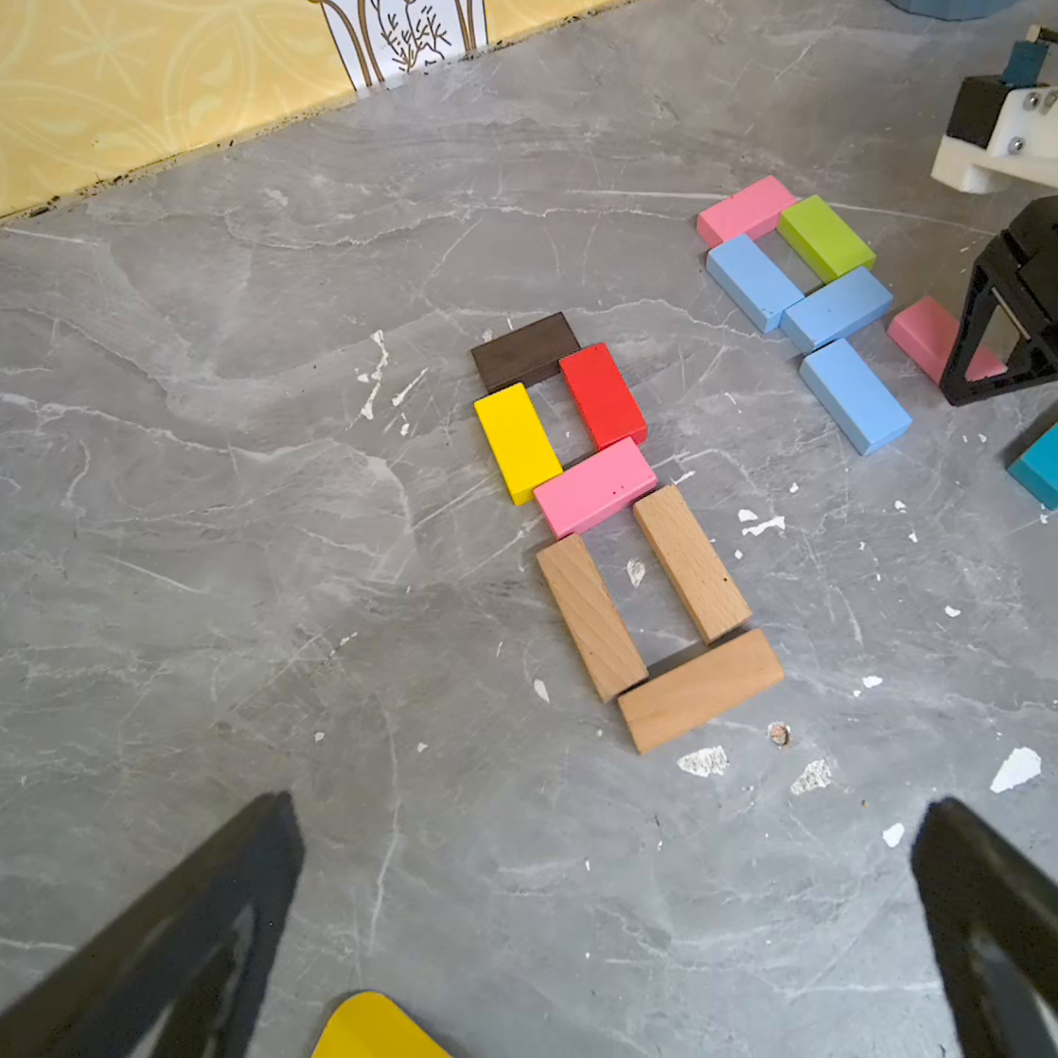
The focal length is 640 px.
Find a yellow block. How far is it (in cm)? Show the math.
Position in the image: (510, 421)
Opposite edges: (496, 393), (538, 485)
Span in the image = sqrt((538 - 496)**2 + (485 - 393)**2) = 101 px
Physical span ~ 5.7 cm
Depth = focal length * physical span / span in the image = 640 * 5.7 / 101 = 36.1 cm
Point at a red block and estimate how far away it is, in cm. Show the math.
Position in the image: (599, 389)
Opposite edges: (581, 350), (622, 438)
Span in the image = sqrt((622 - 581)**2 + (438 - 350)**2) = 97 px
Physical span ~ 5.7 cm
Depth = focal length * physical span / span in the image = 640 * 5.7 / 97 = 37.6 cm
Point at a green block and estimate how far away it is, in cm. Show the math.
Position in the image: (819, 236)
Opposite edges: (792, 206), (851, 270)
Span in the image = sqrt((851 - 792)**2 + (270 - 206)**2) = 87 px
Physical span ~ 5.6 cm
Depth = focal length * physical span / span in the image = 640 * 5.6 / 87 = 41.2 cm
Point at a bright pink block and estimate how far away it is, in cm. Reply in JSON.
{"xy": [921, 330], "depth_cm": 36.5}
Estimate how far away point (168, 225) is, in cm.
44.9
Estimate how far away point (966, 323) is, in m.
0.315
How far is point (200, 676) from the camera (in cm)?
31.5
